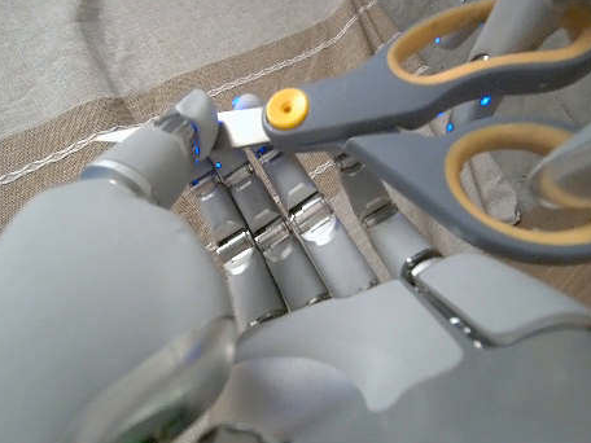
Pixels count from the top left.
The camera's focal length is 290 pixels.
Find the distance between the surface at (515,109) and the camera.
approximately 65.7 cm
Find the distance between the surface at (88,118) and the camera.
approximately 41.0 cm
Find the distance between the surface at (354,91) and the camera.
approximately 9.6 cm
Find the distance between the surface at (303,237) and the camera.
approximately 10.9 cm
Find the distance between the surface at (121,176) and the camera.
approximately 7.2 cm
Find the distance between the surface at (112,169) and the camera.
approximately 7.2 cm
